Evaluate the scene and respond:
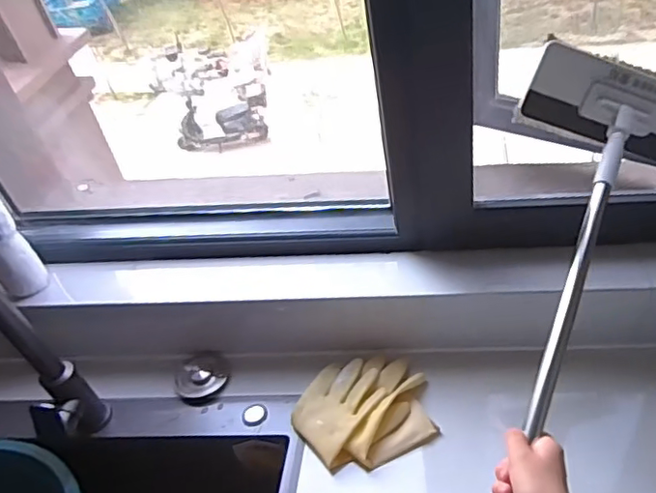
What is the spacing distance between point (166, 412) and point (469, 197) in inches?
22.51

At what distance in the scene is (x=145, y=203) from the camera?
1.205m

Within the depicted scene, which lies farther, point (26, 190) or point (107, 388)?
point (26, 190)

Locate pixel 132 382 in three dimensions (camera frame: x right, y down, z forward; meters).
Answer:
(-0.292, 0.212, 0.942)

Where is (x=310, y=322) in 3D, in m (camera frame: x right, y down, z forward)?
(-0.024, 0.136, 1.038)

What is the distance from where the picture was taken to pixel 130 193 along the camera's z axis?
4.054 feet

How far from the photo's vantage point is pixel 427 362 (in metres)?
0.873

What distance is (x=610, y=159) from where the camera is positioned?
25.51 inches

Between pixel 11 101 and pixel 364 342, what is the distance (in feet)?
2.451

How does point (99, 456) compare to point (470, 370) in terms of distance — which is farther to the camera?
point (99, 456)

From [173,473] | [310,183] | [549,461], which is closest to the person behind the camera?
[549,461]

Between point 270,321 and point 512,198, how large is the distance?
0.457 m

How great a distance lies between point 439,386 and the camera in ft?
2.827

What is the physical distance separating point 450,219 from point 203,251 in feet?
1.455

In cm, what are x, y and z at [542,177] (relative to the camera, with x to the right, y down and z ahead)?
(41.1, -13.1, 106.4)

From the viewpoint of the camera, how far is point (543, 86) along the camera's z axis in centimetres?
70.4

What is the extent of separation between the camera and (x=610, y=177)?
2.073 ft

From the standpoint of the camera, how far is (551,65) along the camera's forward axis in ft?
2.269

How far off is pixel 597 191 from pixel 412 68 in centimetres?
26.8

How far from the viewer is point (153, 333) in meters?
0.925

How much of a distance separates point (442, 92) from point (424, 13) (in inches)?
3.82

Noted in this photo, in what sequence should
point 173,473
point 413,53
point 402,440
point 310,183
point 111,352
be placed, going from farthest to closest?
point 310,183
point 173,473
point 111,352
point 402,440
point 413,53

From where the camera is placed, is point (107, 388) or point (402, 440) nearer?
point (402, 440)
